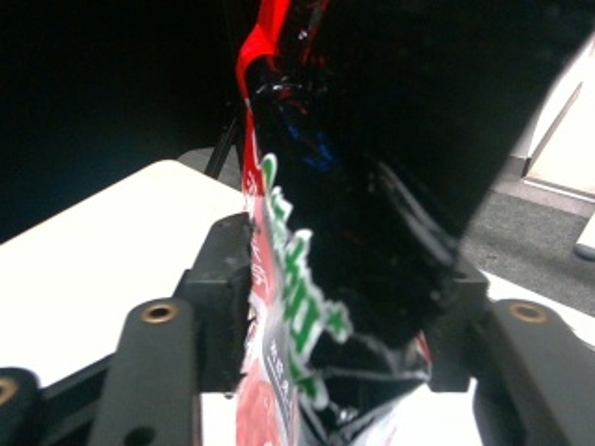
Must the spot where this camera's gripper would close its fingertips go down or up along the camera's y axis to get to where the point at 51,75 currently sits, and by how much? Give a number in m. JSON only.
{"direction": "up", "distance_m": 0.350}

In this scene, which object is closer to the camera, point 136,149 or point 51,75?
point 51,75

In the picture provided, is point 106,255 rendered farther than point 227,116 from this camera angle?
No

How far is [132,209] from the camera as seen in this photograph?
410mm

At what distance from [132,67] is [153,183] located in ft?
2.561

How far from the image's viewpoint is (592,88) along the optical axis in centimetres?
185.8

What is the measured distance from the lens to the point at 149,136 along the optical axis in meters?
1.192

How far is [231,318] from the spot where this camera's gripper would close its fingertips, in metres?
0.042

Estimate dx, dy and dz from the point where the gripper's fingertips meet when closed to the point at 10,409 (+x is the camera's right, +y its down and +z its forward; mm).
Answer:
(-42, 18, -62)

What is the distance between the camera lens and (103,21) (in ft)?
3.162

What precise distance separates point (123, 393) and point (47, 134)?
109.6cm

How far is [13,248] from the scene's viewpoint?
0.375 m

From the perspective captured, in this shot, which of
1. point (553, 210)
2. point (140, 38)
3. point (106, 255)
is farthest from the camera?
point (553, 210)

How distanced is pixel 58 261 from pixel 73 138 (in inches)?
30.78

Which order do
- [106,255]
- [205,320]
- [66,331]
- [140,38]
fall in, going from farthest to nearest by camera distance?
1. [140,38]
2. [106,255]
3. [66,331]
4. [205,320]

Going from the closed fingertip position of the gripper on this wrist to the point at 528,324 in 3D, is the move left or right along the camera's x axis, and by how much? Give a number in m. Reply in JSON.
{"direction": "right", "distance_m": 0.034}

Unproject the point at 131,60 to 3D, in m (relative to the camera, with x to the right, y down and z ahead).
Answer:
(-0.444, -0.434, 1.057)

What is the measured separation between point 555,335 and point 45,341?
0.328m

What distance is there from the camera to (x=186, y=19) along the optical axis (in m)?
1.138

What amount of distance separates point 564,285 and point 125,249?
1.101 meters

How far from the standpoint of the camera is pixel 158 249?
1.187 feet

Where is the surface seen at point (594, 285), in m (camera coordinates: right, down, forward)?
(0.756, 0.159, 1.051)

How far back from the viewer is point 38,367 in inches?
10.82

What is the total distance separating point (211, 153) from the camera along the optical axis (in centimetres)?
142.7

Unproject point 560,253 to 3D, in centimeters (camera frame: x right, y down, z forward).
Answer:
(72.6, 8.5, 113.6)

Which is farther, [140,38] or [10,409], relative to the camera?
[140,38]

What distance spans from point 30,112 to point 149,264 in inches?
31.17
